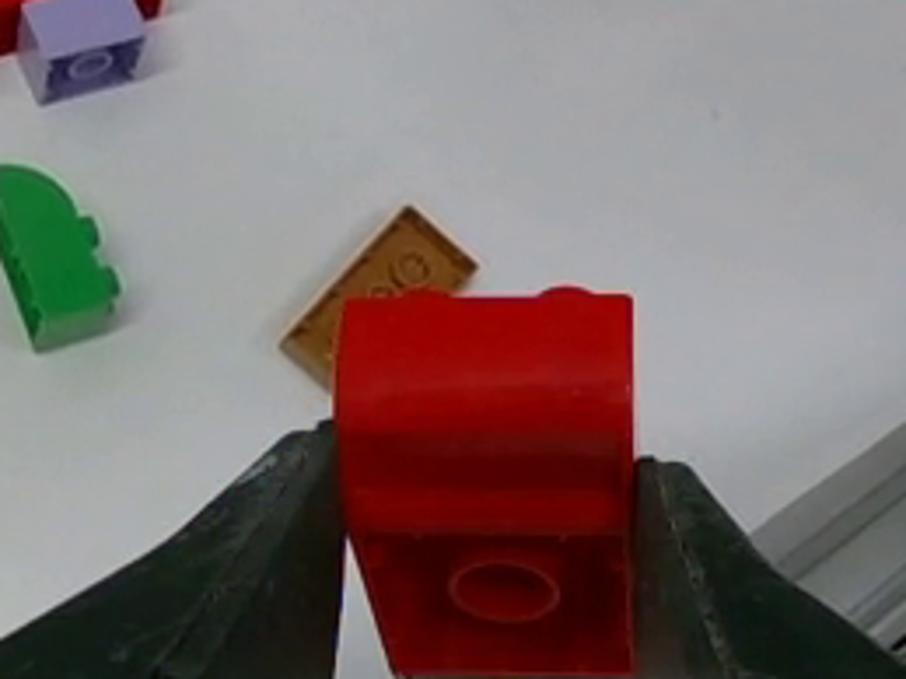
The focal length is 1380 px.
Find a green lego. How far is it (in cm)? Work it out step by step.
Position in the image: (50, 253)
Opposite edges: (18, 166), (84, 336)
Span in the image = √((84 − 18)² + (336 − 166)²) = 182 px
Actual span ≈ 5.0 cm
Depth = focal length × actual span ÷ span in the image = 1380 × 5.0 ÷ 182 = 37.9 cm
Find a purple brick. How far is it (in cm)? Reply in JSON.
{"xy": [71, 12], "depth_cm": 40.1}
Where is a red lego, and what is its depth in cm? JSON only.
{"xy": [491, 481], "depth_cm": 14.9}
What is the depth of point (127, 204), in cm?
42.1
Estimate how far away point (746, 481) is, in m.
0.48
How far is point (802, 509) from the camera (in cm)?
48.8
